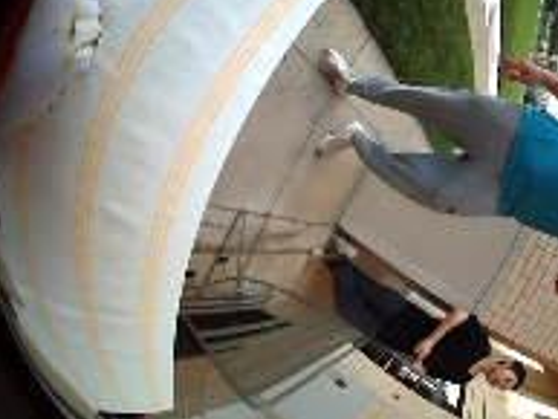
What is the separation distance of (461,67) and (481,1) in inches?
38.47

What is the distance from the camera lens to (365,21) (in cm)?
84.6

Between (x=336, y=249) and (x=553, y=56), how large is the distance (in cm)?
784.2

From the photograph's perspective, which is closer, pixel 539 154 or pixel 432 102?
pixel 539 154

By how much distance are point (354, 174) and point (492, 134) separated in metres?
1.107

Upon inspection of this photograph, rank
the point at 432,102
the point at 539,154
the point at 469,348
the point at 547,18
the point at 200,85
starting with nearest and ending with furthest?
the point at 200,85 < the point at 539,154 < the point at 432,102 < the point at 469,348 < the point at 547,18

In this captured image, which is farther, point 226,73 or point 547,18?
point 547,18

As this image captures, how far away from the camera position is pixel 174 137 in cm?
15.1

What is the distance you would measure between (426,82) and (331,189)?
1.292 m

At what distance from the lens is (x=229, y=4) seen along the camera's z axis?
111mm

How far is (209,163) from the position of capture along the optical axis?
0.573 feet

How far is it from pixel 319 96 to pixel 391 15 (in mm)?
716

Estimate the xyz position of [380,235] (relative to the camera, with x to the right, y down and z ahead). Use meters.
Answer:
(0.673, 0.202, 1.408)

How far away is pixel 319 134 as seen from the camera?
1155mm

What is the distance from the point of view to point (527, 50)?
1.511 m

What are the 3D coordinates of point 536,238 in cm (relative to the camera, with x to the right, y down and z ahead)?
(133.9, 27.3, 64.4)

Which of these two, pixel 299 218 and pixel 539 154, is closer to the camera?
pixel 539 154

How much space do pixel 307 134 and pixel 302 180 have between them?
27.5cm

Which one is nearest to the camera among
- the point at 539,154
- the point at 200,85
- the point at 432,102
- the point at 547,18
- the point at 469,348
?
the point at 200,85

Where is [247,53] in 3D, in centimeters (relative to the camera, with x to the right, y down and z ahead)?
(-3.2, -10.7, 13.8)

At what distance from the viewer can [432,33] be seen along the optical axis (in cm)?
104.2

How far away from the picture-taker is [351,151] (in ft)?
4.455

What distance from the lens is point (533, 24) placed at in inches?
41.95
